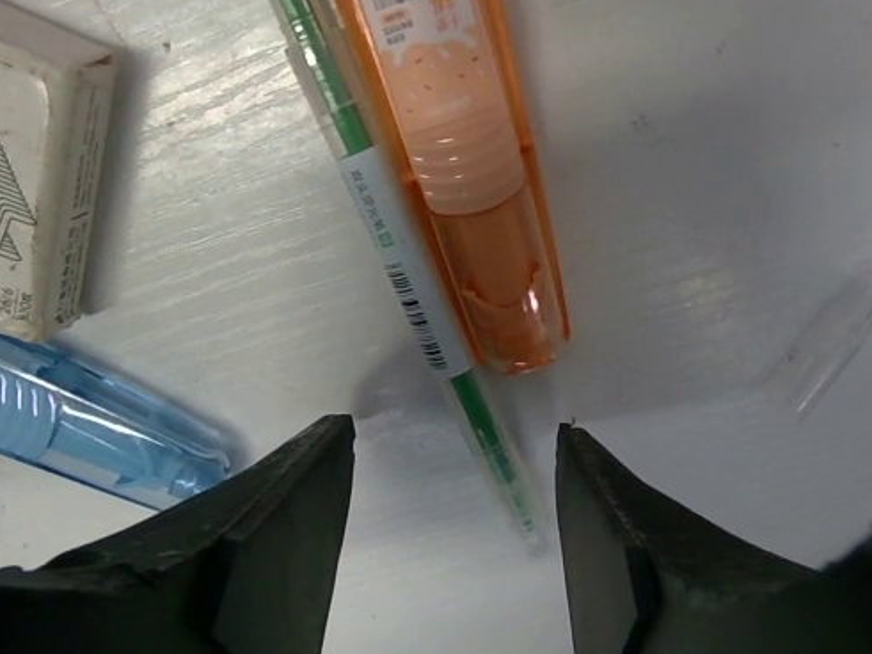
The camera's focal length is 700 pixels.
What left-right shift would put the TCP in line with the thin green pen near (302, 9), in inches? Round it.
Left by 1 inch.
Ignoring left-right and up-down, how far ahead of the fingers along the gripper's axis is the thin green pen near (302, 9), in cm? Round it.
Around 4 centimetres.
